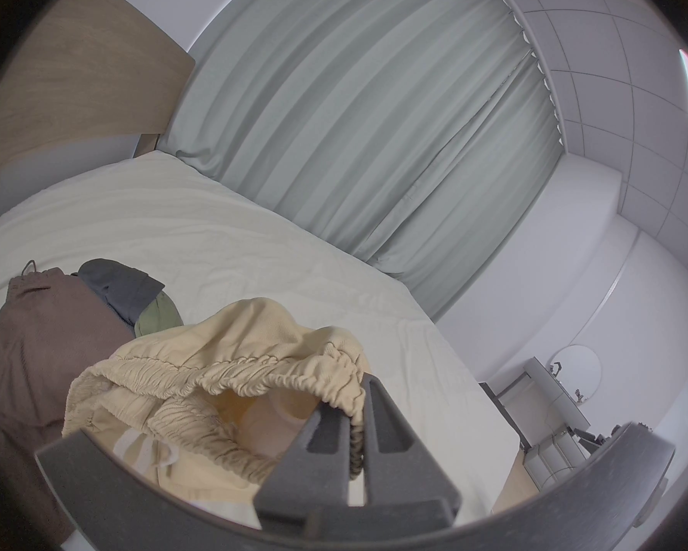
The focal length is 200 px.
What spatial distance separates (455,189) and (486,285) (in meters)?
1.175

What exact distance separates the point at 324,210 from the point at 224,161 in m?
0.642

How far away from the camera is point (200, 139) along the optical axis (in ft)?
2.398

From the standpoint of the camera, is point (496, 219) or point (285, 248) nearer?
point (285, 248)

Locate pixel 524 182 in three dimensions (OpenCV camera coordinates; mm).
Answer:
(1775, -916, 1402)

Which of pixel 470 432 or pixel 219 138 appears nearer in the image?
pixel 470 432

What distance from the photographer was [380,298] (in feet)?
3.446

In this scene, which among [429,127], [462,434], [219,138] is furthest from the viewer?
[429,127]

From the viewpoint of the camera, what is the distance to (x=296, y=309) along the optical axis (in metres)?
0.538

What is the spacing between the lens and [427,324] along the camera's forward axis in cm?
125.0

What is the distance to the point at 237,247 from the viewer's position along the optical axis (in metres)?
0.582

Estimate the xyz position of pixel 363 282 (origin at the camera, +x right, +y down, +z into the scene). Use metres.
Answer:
(0.104, 0.037, 1.081)

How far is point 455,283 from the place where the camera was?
6.219ft

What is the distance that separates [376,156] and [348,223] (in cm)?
46.5

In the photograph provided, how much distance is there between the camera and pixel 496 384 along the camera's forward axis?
5.863 ft

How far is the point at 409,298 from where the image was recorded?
1477mm

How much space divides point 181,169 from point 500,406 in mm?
3381

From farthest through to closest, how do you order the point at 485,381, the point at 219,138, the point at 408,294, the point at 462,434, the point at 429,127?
the point at 485,381 > the point at 408,294 > the point at 429,127 > the point at 219,138 > the point at 462,434

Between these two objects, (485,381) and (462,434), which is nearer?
(462,434)

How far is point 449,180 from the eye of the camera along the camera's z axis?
4.069ft

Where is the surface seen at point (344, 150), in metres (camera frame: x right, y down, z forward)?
(-0.002, -0.694, 0.993)

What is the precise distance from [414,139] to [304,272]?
3.485 feet

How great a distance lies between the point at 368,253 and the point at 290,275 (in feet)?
2.860
